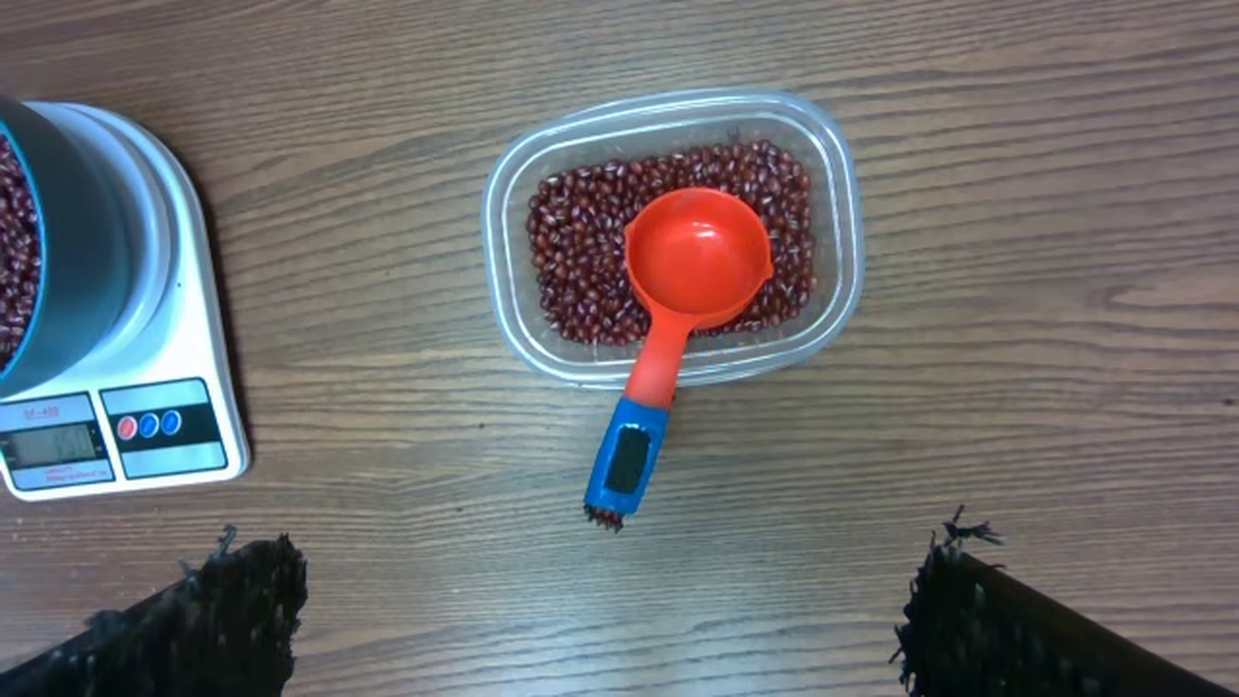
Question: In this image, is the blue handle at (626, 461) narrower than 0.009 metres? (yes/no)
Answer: no

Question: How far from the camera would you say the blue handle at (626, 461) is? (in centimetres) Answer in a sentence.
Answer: The blue handle at (626, 461) has a depth from the camera of 25.6 centimetres.

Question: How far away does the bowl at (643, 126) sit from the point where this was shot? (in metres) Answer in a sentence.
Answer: The distance between the lens and the bowl at (643, 126) is 0.271 metres.

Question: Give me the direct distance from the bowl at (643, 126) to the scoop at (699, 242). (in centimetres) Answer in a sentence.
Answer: The actual distance between the bowl at (643, 126) and the scoop at (699, 242) is close to 5.6 centimetres.

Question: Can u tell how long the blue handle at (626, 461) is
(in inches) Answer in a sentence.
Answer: The true length of the blue handle at (626, 461), not its pixel size, is 1.7 inches.

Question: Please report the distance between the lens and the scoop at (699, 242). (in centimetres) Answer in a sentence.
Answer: The estimated depth of the scoop at (699, 242) from the camera is 28.6 centimetres.

